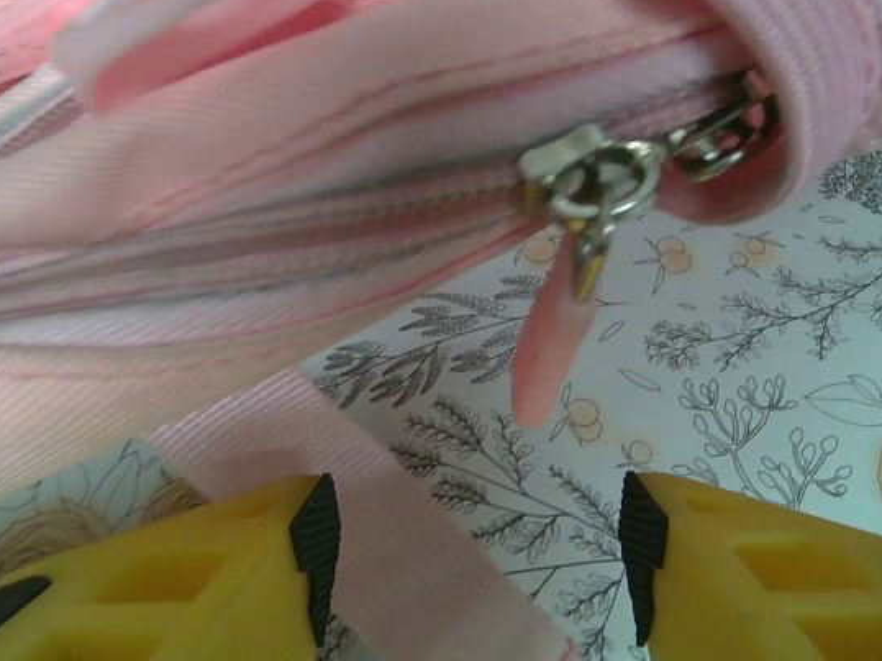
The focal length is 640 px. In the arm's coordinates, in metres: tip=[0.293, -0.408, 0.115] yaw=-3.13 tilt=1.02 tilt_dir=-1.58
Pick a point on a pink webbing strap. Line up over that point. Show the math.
Pink webbing strap: at (422, 594)
Spot straight below the gripper: (470, 578)
Offset right in the picture ~ -0.013 m
Offset up in the picture ~ -0.005 m
Picture right, in the arm's axes = (cos(yaw), sin(yaw)) = (cos(-3.13), sin(-3.13)) = (-1.000, -0.012)
Picture up, in the arm's axes = (-sin(yaw), cos(yaw)) = (0.012, -1.000)
Move = offset right * picture right + offset up * picture up = -0.013 * (-1.000, -0.012) + (-0.005) * (0.012, -1.000) = (0.013, 0.005) m
Goal = tip + move = (0.293, -0.408) + (0.013, 0.005) = (0.306, -0.403) m
Distance to move = sqrt(0.013**2 + 0.005**2) = 0.014 m
Lined up before the move (within 0.02 m)? 0.014 < 0.02, so yes
